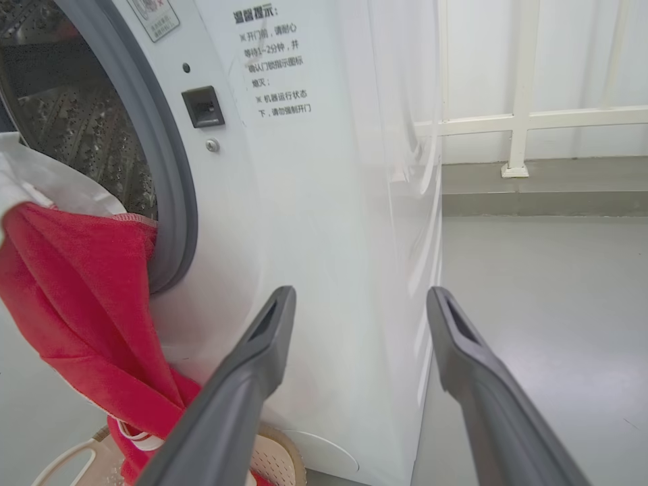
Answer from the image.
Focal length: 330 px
> Compare the depth of point x=362, y=177 and point x=111, y=333; which is closer to the camera?
Point x=362, y=177
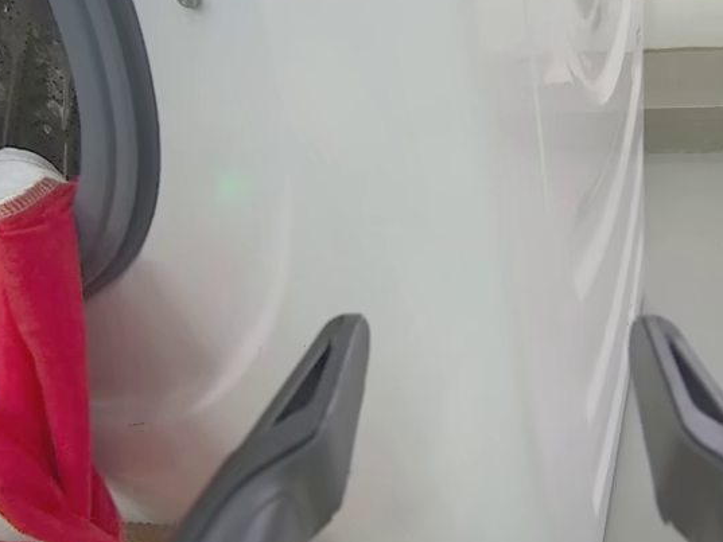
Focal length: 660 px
> Compare the depth of point x=691, y=167 and point x=160, y=57; which is closer to the camera?
Point x=160, y=57
